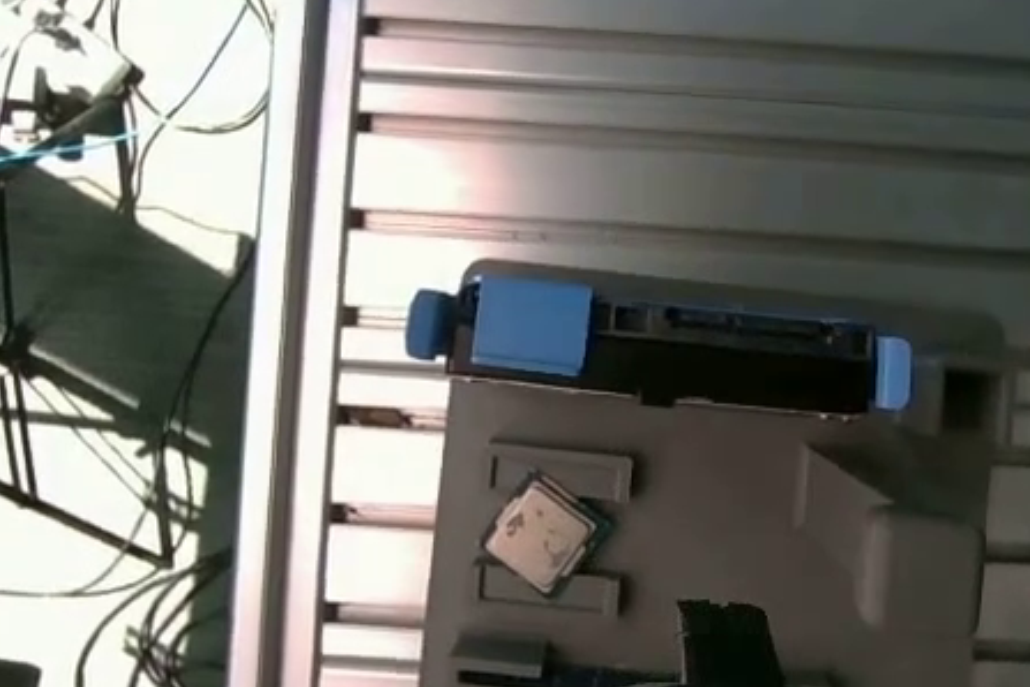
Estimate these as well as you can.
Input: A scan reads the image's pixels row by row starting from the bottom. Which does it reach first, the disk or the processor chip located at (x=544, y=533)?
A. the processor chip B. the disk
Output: A
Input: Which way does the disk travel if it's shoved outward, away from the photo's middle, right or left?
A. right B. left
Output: A
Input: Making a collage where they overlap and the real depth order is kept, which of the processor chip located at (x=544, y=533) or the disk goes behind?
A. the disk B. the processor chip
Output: B
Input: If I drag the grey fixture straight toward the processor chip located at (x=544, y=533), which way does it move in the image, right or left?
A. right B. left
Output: B
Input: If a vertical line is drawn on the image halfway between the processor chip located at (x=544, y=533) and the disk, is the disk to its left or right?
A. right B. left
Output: A
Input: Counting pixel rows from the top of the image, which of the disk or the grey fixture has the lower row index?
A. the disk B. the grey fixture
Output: A
